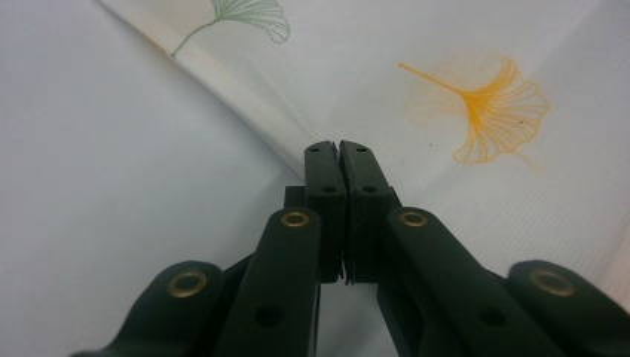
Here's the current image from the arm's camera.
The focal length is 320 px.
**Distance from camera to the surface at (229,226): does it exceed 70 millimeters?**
yep

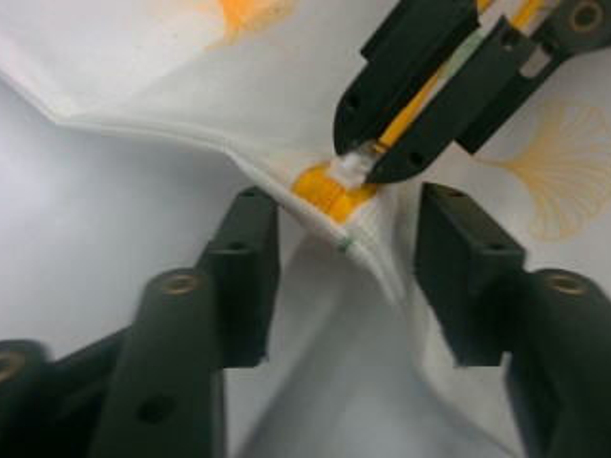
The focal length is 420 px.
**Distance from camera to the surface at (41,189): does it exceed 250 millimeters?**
nope

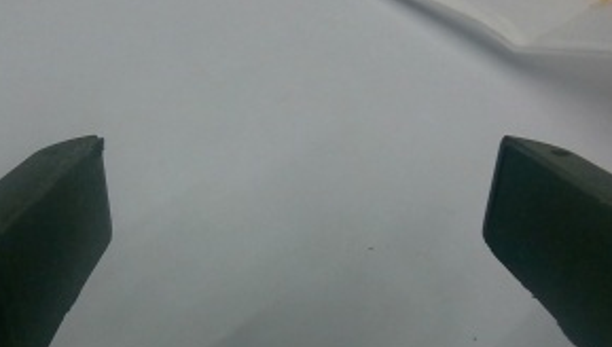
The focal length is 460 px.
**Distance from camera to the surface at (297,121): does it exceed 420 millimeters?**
nope

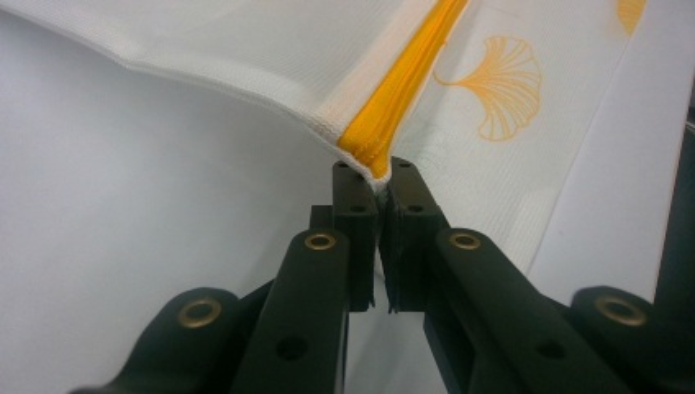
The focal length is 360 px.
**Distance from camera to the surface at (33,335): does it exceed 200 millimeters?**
nope

